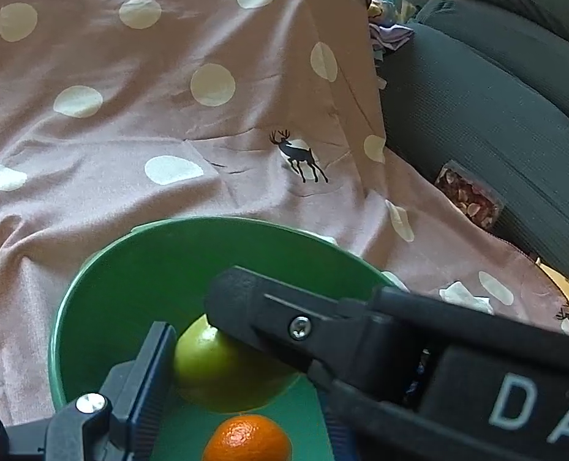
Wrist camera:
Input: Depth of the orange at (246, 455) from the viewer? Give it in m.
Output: ~0.147 m.
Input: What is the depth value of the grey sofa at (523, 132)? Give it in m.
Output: ~0.590 m.
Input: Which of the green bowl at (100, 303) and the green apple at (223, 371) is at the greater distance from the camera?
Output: The green bowl.
